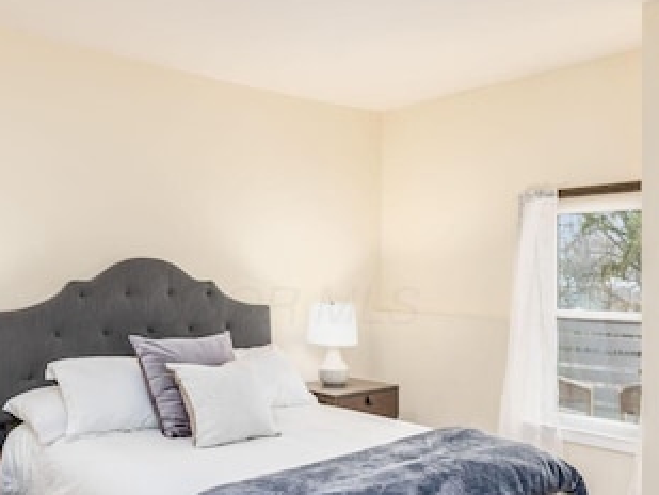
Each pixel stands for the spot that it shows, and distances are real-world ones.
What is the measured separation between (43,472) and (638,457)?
2.84 metres

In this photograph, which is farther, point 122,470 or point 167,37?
point 167,37

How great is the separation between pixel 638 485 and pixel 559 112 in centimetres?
201

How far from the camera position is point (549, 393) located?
12.9 feet

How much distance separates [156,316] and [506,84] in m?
2.44

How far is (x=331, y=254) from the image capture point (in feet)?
15.2

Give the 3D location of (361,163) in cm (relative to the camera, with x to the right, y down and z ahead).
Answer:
(21, -57, 487)

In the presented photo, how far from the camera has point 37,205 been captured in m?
3.29

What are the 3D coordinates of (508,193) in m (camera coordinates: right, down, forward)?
(1.05, -0.31, 4.22)

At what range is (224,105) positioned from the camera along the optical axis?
4.11 meters

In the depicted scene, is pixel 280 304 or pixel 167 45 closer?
pixel 167 45

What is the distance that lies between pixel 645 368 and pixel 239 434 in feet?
5.89

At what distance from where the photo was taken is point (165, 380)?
3.01 m

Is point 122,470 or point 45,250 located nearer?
point 122,470

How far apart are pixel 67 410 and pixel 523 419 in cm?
248

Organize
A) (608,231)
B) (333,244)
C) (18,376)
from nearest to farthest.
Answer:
(18,376) → (608,231) → (333,244)

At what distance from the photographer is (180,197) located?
12.6 feet

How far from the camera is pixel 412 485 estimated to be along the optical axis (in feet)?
6.88

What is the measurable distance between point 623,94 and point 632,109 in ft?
0.32

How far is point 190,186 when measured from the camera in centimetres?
391

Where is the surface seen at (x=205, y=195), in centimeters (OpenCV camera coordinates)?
(-72, -29, 398)

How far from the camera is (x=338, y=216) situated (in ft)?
15.4

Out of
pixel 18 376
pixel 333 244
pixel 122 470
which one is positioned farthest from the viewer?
pixel 333 244
